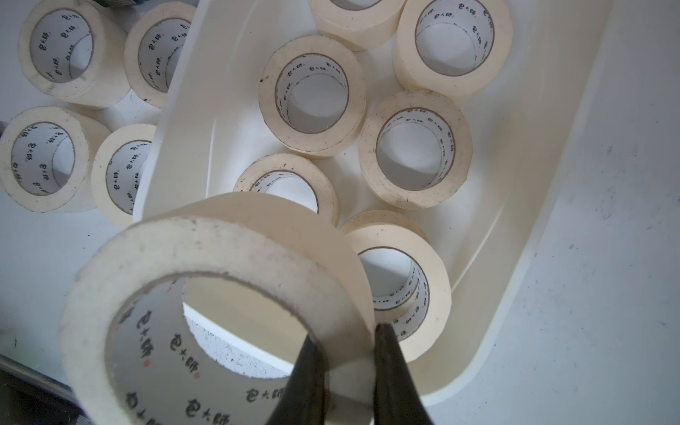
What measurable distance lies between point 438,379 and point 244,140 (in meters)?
0.308

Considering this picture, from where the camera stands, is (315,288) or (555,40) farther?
(555,40)

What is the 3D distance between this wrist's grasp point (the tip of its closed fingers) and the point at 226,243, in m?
0.060

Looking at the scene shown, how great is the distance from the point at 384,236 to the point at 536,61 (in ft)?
0.847

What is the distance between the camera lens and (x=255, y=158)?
293mm

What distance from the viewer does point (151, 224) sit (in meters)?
0.069

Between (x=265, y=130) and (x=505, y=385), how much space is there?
0.400m

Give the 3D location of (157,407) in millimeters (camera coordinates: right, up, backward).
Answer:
(-78, -77, -99)

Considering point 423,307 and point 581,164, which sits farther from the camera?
point 581,164

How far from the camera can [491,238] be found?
23.9 centimetres

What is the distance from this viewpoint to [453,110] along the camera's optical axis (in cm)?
24.8

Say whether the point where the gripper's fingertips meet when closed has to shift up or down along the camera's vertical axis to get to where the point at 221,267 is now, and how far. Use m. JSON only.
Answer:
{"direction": "up", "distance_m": 0.034}

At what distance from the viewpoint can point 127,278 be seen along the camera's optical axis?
74mm

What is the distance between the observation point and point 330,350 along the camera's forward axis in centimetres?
7.4

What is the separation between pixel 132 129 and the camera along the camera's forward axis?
268 mm

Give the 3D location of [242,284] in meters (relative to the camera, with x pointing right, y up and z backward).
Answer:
(-0.030, -0.021, -0.072)

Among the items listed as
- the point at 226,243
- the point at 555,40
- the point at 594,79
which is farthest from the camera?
the point at 555,40

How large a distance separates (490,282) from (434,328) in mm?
64

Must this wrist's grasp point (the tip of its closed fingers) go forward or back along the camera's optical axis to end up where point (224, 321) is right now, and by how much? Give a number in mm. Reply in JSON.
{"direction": "forward", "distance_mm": 112}

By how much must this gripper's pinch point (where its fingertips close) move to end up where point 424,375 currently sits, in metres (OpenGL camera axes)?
(0.070, -0.085, -0.112)

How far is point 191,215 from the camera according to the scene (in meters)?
0.068

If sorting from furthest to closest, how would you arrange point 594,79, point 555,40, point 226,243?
point 555,40 > point 594,79 > point 226,243

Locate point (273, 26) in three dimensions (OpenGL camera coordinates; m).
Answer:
(-0.086, 0.210, -0.293)

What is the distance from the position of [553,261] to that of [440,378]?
0.194 metres

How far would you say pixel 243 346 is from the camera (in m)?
0.202

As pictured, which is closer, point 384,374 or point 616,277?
point 384,374

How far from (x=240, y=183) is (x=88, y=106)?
0.231 m
